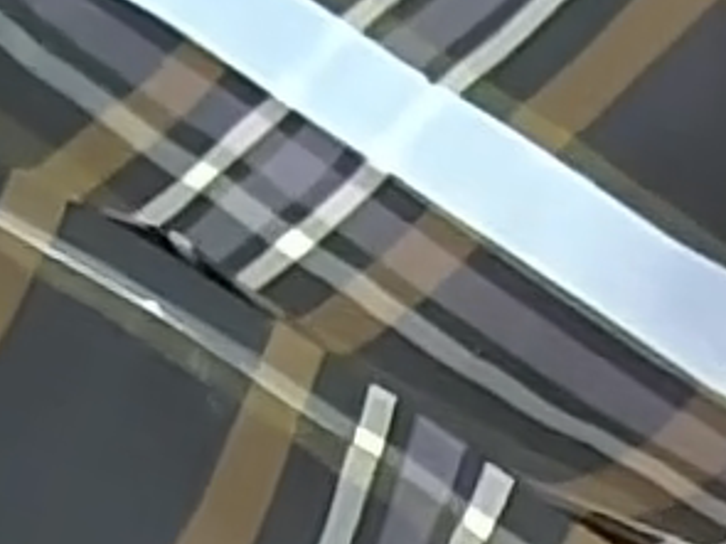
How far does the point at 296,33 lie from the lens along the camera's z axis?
364mm

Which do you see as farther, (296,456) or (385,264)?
(385,264)

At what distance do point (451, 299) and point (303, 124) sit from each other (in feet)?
0.174

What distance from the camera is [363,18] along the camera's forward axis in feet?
1.204

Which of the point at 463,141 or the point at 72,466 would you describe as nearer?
the point at 72,466

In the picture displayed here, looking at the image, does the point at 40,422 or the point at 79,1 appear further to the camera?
the point at 79,1

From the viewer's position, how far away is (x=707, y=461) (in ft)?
1.011

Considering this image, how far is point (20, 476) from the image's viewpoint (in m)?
0.311

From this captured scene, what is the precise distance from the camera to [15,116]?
361 millimetres

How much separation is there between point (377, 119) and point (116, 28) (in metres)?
0.066

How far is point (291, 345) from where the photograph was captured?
0.958 feet

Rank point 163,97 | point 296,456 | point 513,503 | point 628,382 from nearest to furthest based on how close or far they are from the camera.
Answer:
point 513,503 < point 296,456 < point 628,382 < point 163,97

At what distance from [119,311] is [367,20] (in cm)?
9.4

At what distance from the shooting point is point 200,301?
1.015 feet

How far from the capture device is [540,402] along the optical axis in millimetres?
315

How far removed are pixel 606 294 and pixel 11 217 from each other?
119 mm

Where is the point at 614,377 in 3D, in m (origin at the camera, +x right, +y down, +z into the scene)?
(0.049, 0.021, 0.322)

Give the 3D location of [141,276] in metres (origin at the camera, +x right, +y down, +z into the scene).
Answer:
(-0.042, 0.001, 0.315)

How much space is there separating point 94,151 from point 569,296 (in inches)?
4.21

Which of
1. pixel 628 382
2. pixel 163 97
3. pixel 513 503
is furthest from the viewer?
pixel 163 97

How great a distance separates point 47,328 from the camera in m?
0.319

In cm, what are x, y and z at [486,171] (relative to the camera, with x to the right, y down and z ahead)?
(2.6, -2.1, 34.5)

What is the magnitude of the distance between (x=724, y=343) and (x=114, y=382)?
0.119 m
